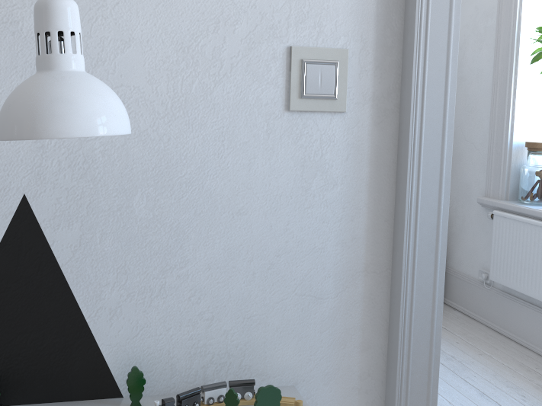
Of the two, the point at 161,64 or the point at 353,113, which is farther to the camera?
the point at 353,113

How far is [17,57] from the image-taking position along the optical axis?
1214 millimetres

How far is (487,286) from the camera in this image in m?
4.02

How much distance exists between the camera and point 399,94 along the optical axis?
1.43m

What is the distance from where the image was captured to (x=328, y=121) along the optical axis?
1.39 meters

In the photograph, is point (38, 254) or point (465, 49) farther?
point (465, 49)

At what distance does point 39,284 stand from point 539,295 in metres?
2.85

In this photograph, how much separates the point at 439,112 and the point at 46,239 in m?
0.83

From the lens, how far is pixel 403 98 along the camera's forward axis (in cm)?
141

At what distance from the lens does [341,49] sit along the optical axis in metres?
1.37

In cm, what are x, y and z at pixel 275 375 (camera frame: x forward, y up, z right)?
(144, -37, 1)

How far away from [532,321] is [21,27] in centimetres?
317

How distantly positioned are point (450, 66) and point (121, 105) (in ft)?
2.36

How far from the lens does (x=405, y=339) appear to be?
1454 millimetres

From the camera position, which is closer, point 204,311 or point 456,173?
point 204,311

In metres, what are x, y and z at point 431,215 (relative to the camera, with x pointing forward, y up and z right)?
(1.43, -0.03, 0.34)

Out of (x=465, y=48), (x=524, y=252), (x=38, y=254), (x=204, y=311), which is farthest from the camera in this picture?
(x=465, y=48)

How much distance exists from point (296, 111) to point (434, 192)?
34cm

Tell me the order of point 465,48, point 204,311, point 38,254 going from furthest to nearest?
point 465,48
point 204,311
point 38,254

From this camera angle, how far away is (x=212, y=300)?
4.52 ft

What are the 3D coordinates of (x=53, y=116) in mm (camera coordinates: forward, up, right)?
(932, 120, -304)

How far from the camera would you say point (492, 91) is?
3.94m

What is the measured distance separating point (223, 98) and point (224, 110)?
2cm
